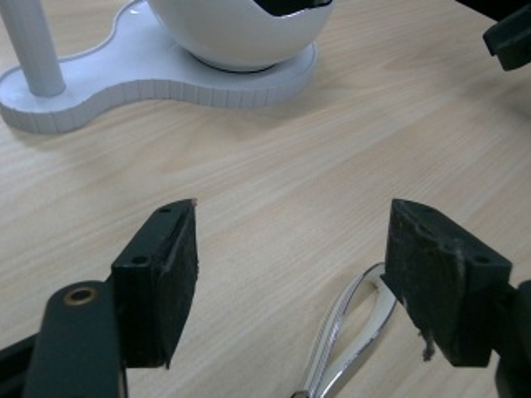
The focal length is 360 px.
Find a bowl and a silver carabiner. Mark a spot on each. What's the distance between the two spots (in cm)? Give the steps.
Bowl: at (243, 35), depth ≈ 22.0 cm
Silver carabiner: at (326, 373), depth ≈ 15.2 cm
Offset in the image plane ≈ 17.9 cm
Depth offset = 22.0 − 15.2 = 6.8 cm
Straight-line distance = √(offset in the image plane² + depth offset²) = √(17.9² + 6.8²) = 19.1 cm
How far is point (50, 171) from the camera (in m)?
0.20
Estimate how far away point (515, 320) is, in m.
0.06
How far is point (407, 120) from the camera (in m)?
0.29
